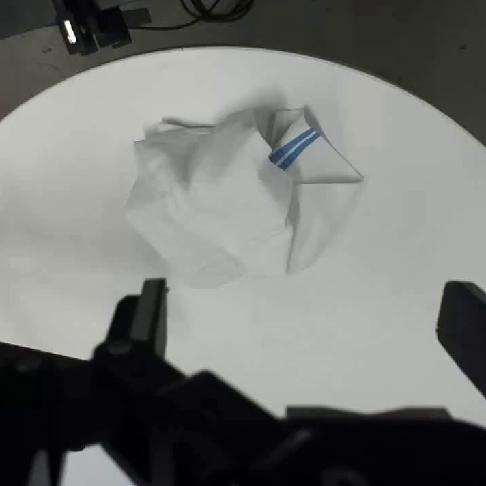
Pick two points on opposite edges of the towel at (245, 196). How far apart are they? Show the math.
Real size ~ 27.4 cm
Opposite edges: (125, 213), (361, 181)
Size in the image = sqrt((361 - 125)**2 + (213 - 181)**2) = 238 px
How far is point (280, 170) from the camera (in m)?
0.515
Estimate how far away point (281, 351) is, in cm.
71.9
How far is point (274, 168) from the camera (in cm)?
50.6
